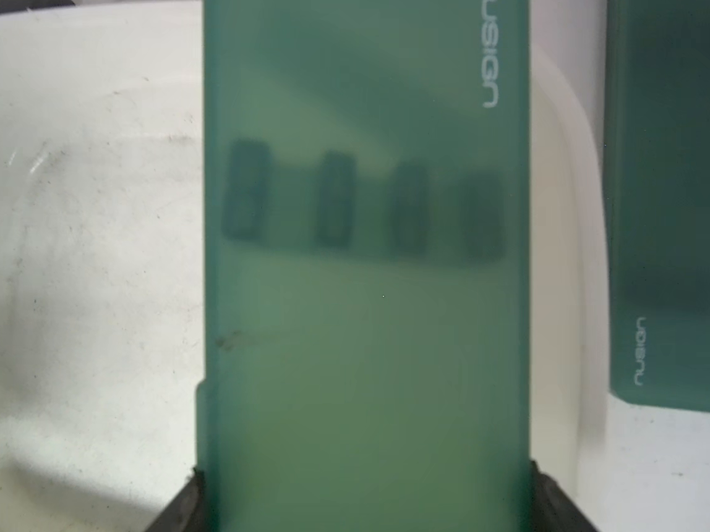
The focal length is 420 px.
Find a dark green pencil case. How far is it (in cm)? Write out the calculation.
Pixel: (363, 198)
Edges: (204, 274), (528, 272)
Span in the image = sqrt((528 - 204)**2 + (274 - 272)**2) = 324 px
Real span ~ 6.3 cm
Distance from the camera = focal length * real span / span in the image = 420 * 6.3 / 324 = 8.2 cm
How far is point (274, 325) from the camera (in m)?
0.079
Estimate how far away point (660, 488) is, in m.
0.194
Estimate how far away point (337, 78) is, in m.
0.082
